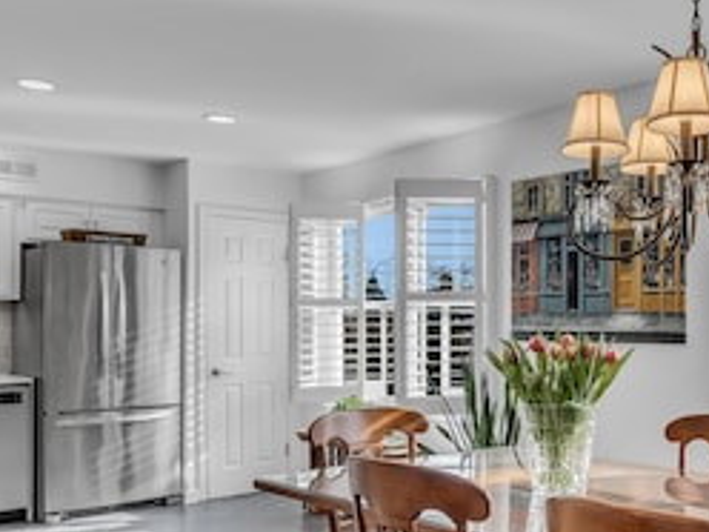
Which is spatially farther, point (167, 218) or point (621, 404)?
point (167, 218)

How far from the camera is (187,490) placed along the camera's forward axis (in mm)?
6417

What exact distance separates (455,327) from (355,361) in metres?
1.30

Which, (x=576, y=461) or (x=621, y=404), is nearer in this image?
(x=576, y=461)

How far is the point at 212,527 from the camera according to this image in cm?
567

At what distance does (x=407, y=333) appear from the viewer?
513 cm

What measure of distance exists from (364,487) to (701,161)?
42.4 inches

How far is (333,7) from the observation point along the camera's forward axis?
3.48 m

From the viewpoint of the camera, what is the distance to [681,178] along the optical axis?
6.75ft

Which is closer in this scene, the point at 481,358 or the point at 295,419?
the point at 481,358

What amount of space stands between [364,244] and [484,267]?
1.32 meters

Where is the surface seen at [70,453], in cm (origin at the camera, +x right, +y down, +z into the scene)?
(-166, 116, 606)

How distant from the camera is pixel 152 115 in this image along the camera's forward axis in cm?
540

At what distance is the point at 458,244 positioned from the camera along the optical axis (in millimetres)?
5111

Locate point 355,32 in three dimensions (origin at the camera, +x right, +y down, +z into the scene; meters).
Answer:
(0.03, -0.91, 3.75)

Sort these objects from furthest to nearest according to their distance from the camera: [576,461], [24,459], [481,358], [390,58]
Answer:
[24,459] > [481,358] > [390,58] > [576,461]

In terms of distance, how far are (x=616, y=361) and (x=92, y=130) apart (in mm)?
4274

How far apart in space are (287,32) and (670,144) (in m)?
1.94

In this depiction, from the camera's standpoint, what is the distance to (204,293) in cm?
665

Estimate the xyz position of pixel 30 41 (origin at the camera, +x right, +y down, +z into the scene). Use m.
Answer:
(-1.24, -0.89, 4.12)

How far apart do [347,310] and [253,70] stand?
2.20 m

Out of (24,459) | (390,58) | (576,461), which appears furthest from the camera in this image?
(24,459)

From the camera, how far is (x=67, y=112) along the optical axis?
543 cm
